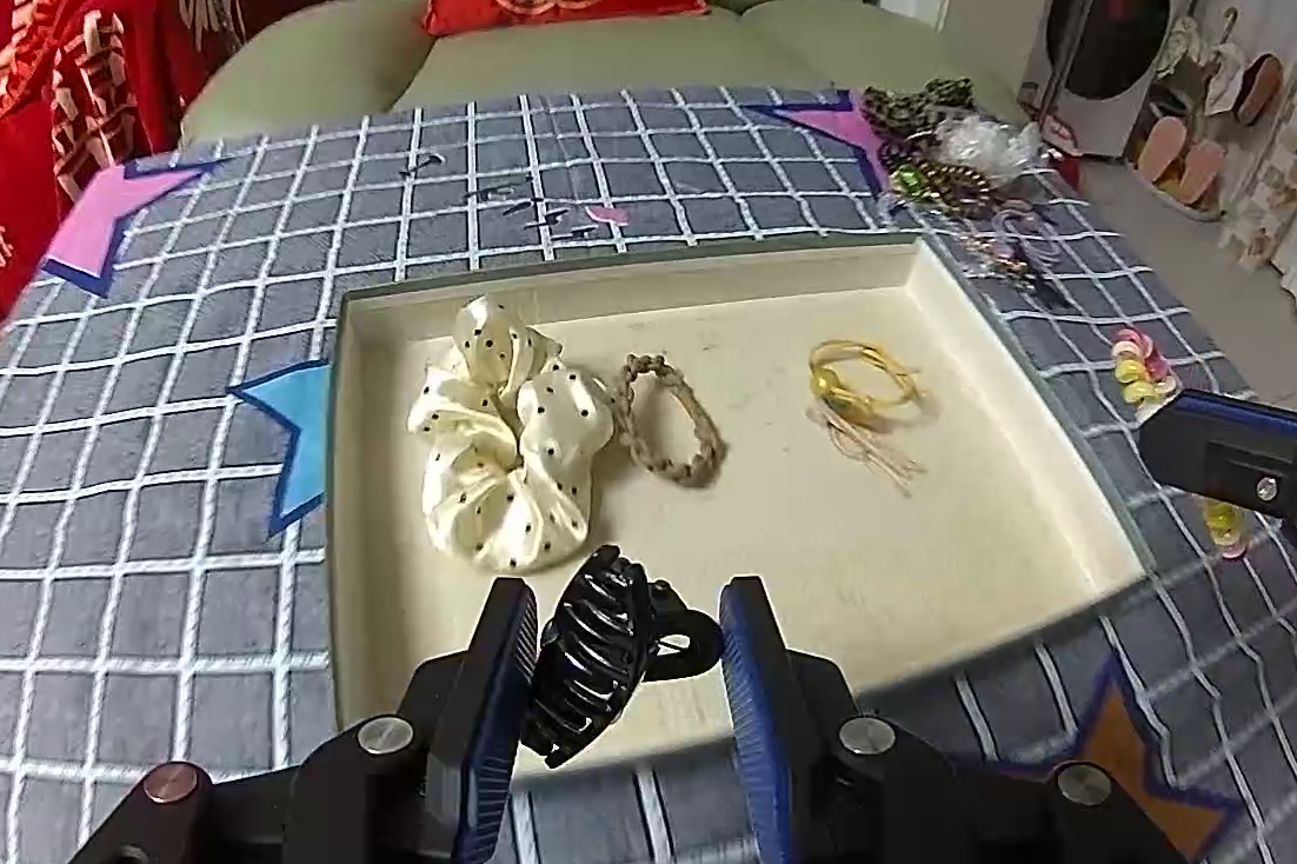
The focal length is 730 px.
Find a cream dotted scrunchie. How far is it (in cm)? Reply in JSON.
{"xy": [503, 449], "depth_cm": 25.5}
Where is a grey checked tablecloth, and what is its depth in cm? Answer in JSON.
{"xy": [150, 525], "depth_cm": 25.0}
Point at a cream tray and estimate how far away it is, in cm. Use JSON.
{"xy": [1010, 371], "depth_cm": 30.1}
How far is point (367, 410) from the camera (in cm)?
28.5
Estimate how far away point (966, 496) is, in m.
0.28
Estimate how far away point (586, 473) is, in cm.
26.1
